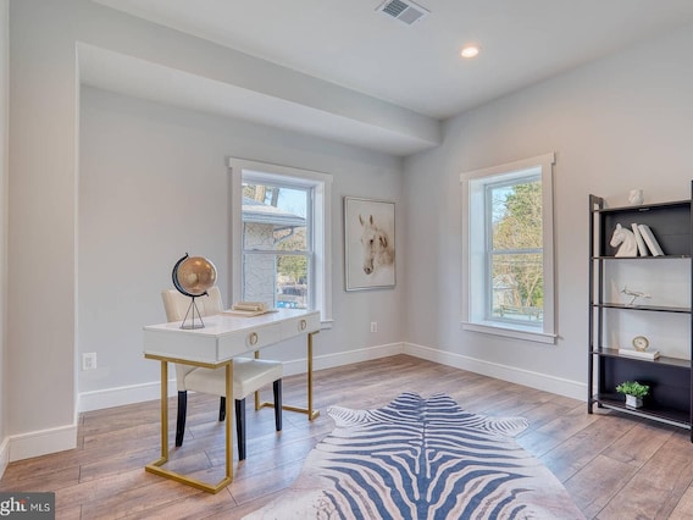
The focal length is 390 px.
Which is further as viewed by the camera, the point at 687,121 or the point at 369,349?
the point at 369,349

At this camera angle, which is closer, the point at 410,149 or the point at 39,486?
the point at 39,486

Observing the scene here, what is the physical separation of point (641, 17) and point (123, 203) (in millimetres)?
3963

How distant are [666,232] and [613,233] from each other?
1.10 feet

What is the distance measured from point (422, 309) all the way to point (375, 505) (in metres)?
3.06

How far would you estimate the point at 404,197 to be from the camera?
4.94m

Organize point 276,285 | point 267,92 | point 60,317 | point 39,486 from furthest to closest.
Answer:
point 276,285 → point 267,92 → point 60,317 → point 39,486

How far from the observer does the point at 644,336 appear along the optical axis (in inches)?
112

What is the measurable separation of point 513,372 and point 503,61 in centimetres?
276

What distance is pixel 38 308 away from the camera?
238 centimetres

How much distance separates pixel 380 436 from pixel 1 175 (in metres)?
2.63

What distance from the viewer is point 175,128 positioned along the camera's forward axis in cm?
342

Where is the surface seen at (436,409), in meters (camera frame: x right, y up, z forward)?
(0.70, -1.16, 3.03)

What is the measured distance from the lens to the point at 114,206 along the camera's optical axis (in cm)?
317

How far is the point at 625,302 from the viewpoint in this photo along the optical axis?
116 inches

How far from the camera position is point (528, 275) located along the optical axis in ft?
12.3

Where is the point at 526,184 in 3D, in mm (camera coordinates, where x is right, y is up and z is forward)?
(1755, 731, 3780)

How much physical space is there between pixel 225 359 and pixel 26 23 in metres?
2.28

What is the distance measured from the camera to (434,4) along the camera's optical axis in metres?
2.49

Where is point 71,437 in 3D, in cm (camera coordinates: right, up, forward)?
(-166, -107, 245)

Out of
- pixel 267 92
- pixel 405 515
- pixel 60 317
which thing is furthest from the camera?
pixel 267 92

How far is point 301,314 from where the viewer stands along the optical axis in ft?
9.04

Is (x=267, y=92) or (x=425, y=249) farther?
(x=425, y=249)
